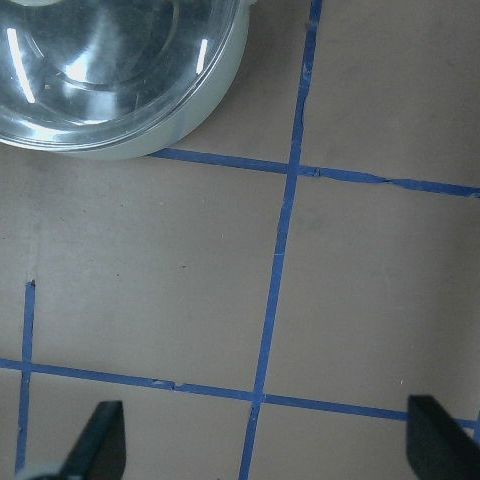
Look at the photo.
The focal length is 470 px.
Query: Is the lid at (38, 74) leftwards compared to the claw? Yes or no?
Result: Yes
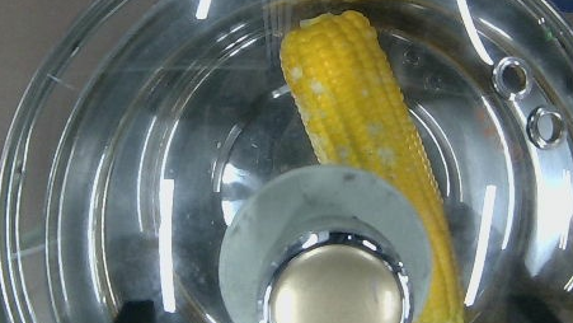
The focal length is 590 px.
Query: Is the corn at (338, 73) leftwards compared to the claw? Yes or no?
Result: No
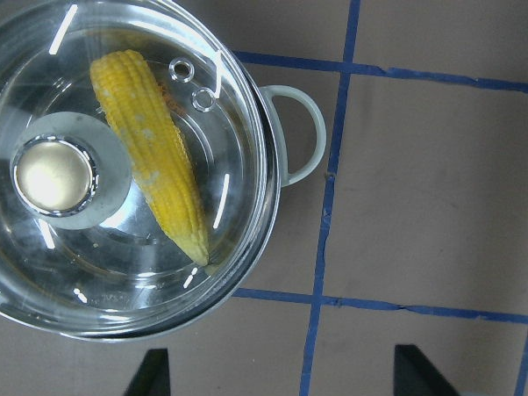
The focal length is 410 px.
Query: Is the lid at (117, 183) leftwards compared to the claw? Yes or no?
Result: Yes
